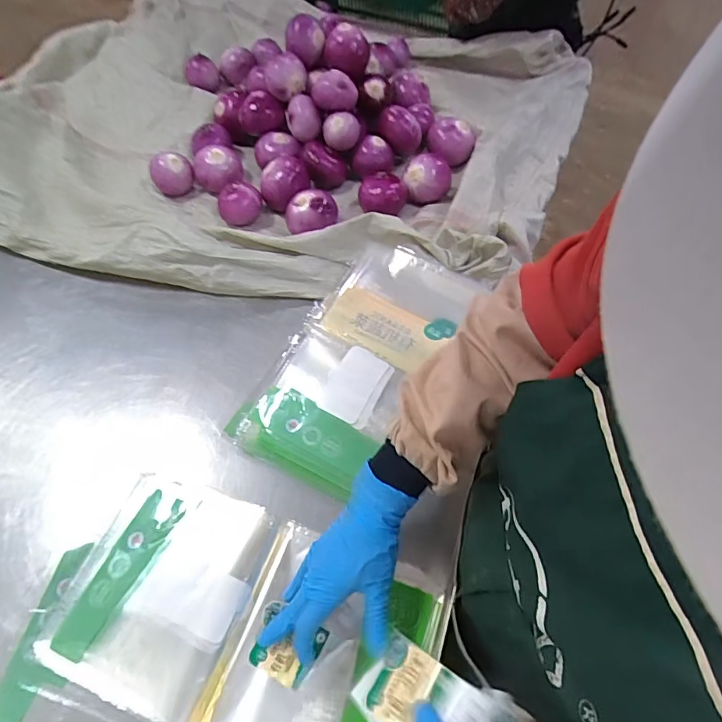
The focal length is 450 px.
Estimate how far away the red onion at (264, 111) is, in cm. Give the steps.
Opposite edges: (237, 114), (284, 114)
Actual span ~ 8.6 cm
Span in pixels = 284 - 237 = 47 px
Depth = focal length * actual span / span in pixels = 450 * 8.6 / 47 = 82.3 cm
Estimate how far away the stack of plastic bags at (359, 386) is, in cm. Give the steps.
Opposite edges: (422, 256), (282, 467)
Actual span ~ 35.7 cm
Span in pixels = sqrt((422 - 282)**2 + (467 - 256)**2) = 253 px
Depth = focal length * actual span / span in pixels = 450 * 35.7 / 253 = 63.5 cm
